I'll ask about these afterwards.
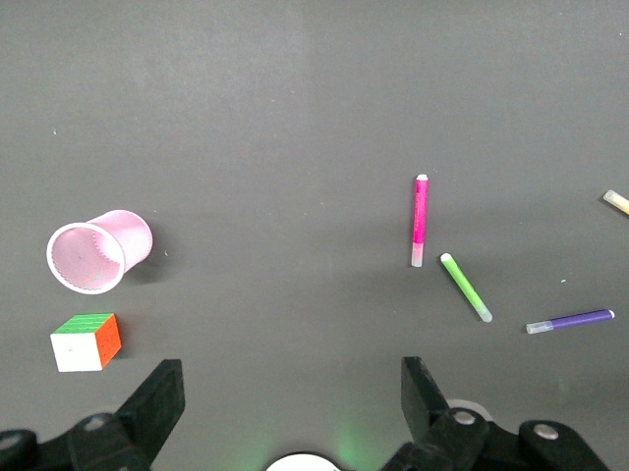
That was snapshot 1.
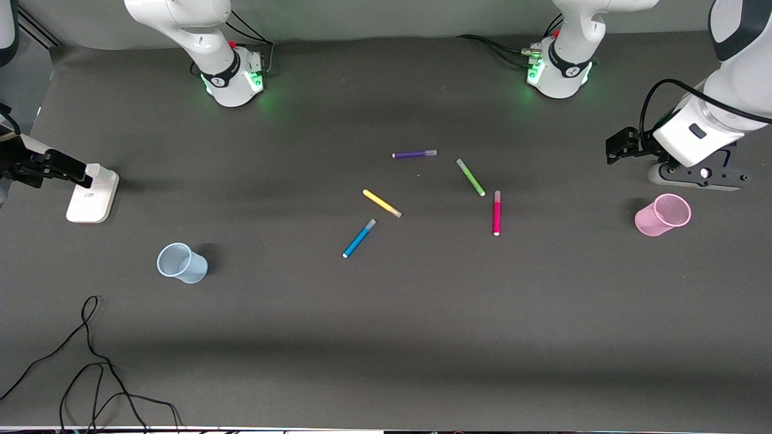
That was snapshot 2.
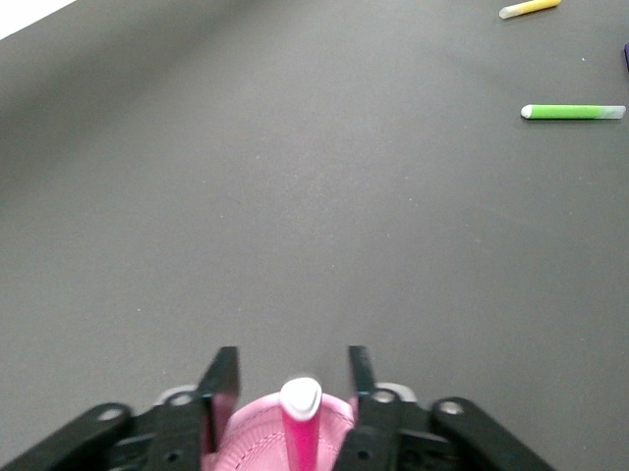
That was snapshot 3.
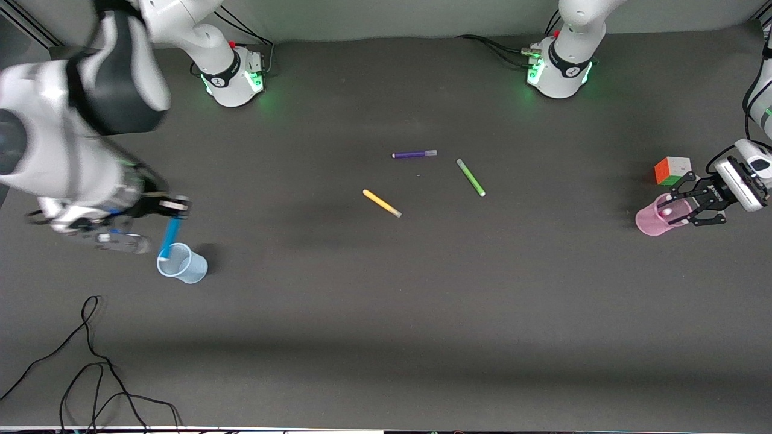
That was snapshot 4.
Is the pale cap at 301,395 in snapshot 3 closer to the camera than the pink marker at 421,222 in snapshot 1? Yep
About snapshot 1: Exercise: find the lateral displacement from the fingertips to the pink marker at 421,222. Right by 15.4 centimeters
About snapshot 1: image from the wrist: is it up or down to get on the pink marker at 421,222 Up
